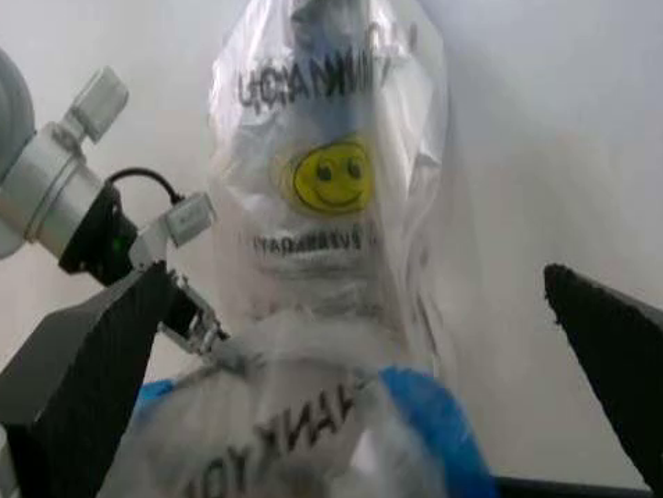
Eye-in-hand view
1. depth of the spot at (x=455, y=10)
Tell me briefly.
Somewhere near 48.3 centimeters.
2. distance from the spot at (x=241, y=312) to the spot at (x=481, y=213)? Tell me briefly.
Around 29.8 centimeters.
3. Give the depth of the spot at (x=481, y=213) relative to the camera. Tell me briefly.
Maybe 50.9 centimeters.
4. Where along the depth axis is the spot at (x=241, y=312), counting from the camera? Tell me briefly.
It's 56.2 centimeters away.
